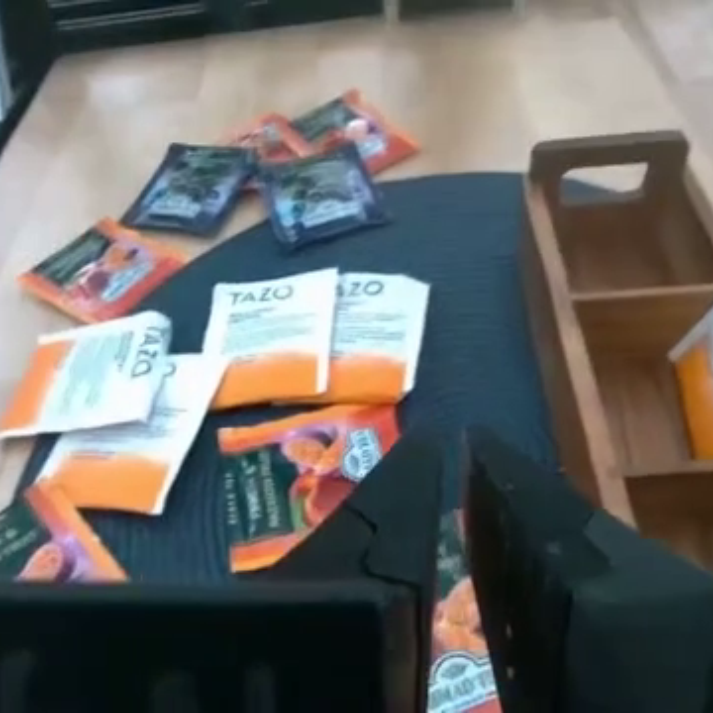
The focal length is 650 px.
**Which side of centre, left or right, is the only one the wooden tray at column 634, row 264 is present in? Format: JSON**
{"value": "right"}

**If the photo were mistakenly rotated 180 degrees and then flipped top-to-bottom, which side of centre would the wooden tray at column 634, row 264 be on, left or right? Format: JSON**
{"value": "left"}

